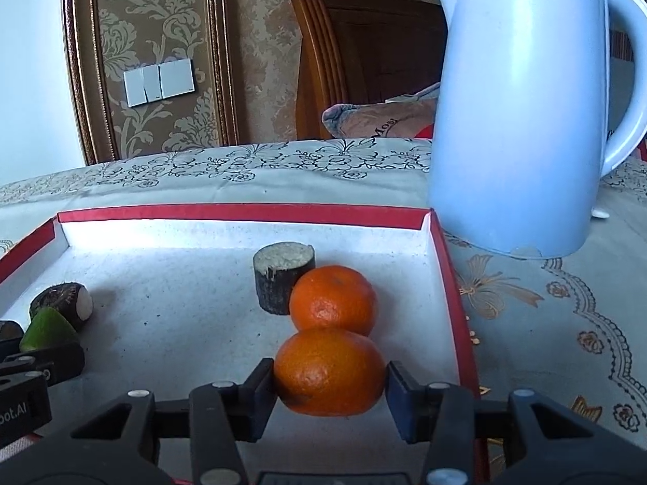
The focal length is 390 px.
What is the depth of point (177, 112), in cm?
83.3
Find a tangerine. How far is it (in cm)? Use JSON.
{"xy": [326, 370], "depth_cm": 12.1}
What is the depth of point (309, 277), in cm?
18.3
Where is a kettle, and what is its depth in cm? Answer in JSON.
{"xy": [522, 148], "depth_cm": 23.2}
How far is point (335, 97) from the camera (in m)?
1.02
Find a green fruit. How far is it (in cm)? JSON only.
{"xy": [50, 330], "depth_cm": 16.1}
